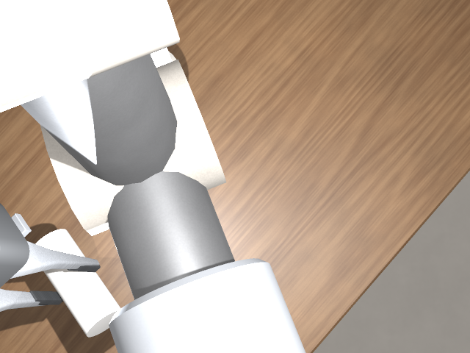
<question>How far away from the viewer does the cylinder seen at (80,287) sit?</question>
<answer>~54.8 cm</answer>
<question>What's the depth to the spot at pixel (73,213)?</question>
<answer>~68.2 cm</answer>
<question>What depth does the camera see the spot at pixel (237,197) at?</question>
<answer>~68.2 cm</answer>
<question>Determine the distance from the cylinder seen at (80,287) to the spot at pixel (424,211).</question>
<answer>~31.0 cm</answer>
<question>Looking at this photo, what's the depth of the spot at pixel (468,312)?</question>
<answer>~150.0 cm</answer>
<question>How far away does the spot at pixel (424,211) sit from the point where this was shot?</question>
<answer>~68.0 cm</answer>
